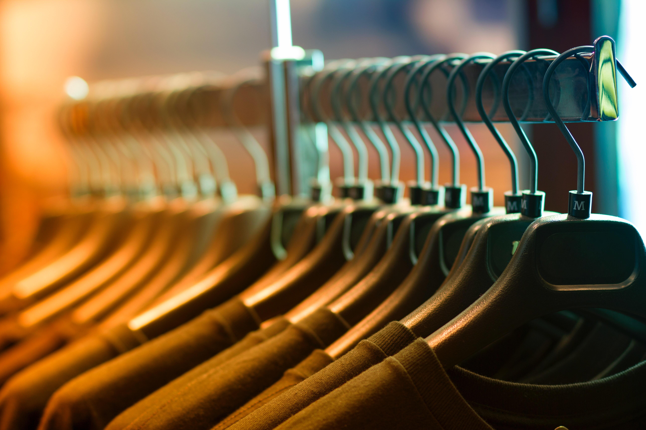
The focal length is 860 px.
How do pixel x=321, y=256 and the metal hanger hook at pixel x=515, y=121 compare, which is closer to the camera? the metal hanger hook at pixel x=515, y=121
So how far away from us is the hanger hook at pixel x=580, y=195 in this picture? 40.7 centimeters
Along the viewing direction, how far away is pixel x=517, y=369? 50.2 centimeters
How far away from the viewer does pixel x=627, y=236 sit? 40.9 centimeters
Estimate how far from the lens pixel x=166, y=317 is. 56.9 centimeters
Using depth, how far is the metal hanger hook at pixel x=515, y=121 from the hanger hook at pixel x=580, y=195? 5.8 centimeters
